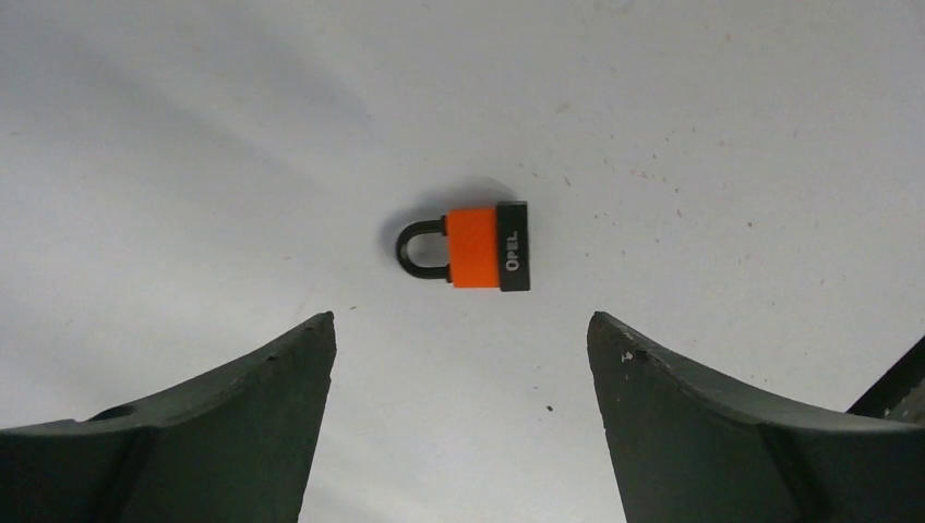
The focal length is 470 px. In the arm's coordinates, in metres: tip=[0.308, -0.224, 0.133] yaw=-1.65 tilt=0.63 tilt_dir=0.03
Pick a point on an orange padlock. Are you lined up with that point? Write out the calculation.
Orange padlock: pixel (487, 233)
Where the gripper would land, going straight down: (477, 253)
Gap right in the image: about 0.005 m
Gap up in the image: about 0.010 m
Image right, in the arm's axes = (cos(yaw), sin(yaw)) = (cos(-1.65), sin(-1.65)) = (-0.079, -0.997)
Image up, in the arm's axes = (-sin(yaw), cos(yaw)) = (0.997, -0.079)
Move = gap right * image right + gap up * image up = 0.005 * (-0.079, -0.997) + 0.010 * (0.997, -0.079) = (0.010, -0.006) m
New position = tip + move = (0.308, -0.224) + (0.010, -0.006) = (0.318, -0.230) m
Distance to move = sqrt(0.010^2 + (-0.006)^2) = 0.012 m
Lined up (within 0.02 m)? 0.012 < 0.02, so yes
